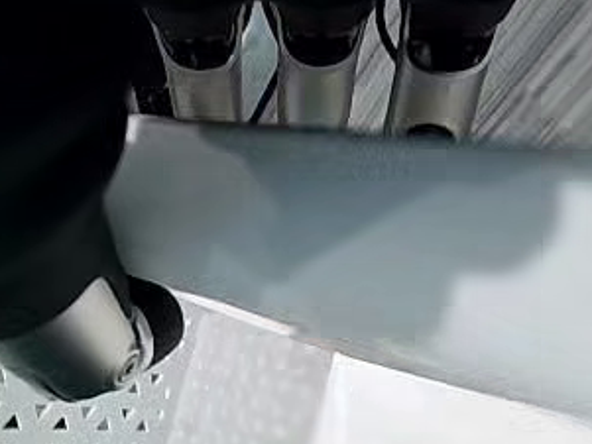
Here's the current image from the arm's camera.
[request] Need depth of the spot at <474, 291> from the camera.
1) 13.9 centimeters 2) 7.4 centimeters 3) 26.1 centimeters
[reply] 2)
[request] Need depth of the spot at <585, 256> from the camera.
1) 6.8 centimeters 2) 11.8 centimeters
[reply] 1)
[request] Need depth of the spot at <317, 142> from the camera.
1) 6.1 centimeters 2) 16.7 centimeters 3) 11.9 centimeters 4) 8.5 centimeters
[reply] 4)
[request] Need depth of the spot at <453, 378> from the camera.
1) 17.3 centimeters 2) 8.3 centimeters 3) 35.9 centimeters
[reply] 2)
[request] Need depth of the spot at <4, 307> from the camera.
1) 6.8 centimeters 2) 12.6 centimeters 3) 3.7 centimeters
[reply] 1)
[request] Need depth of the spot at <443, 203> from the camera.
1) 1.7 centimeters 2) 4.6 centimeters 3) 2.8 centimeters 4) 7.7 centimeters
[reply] 4)
